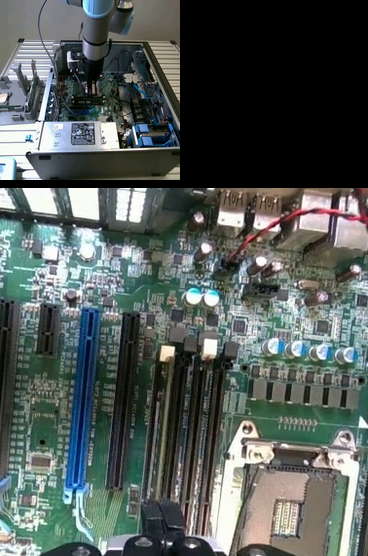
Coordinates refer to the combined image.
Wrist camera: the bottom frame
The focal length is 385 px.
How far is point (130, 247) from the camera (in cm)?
19.8
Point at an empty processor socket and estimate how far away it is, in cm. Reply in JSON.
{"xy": [287, 500], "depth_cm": 20.9}
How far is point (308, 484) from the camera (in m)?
0.21
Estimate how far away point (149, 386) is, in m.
0.20
